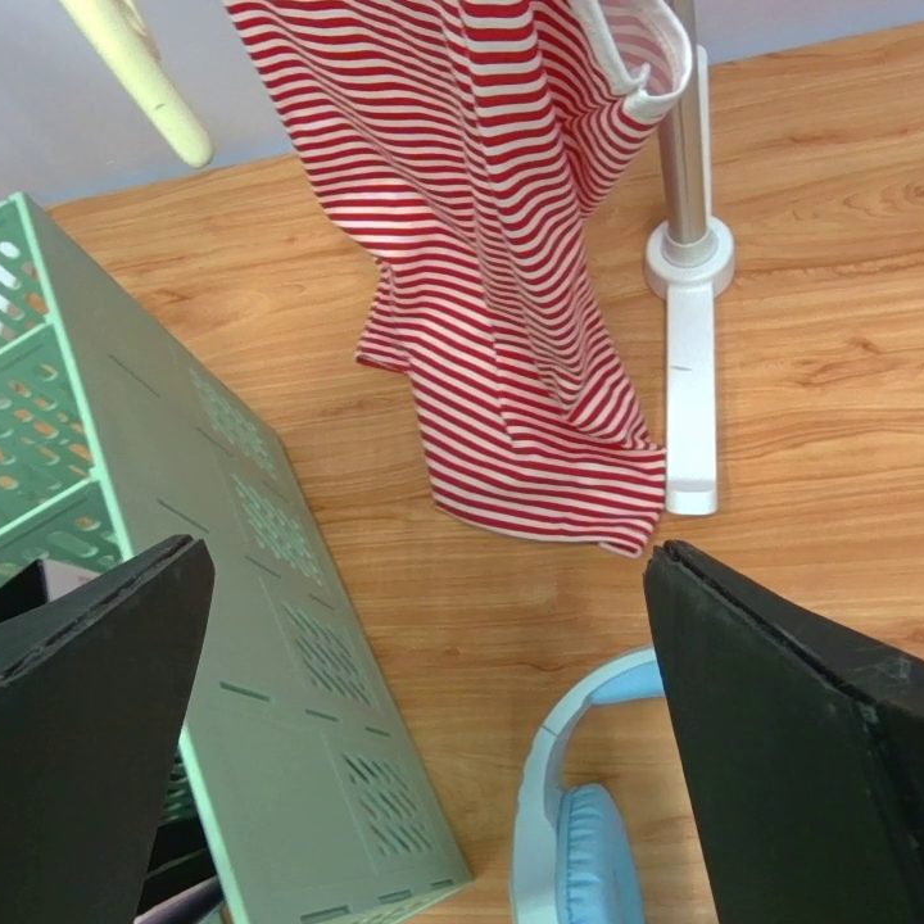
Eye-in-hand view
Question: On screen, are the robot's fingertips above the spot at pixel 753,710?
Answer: Yes.

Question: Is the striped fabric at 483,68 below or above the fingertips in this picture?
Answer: Above.

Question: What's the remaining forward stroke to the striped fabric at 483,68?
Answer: 7.9 in.

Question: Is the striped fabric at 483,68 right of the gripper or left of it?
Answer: Right.

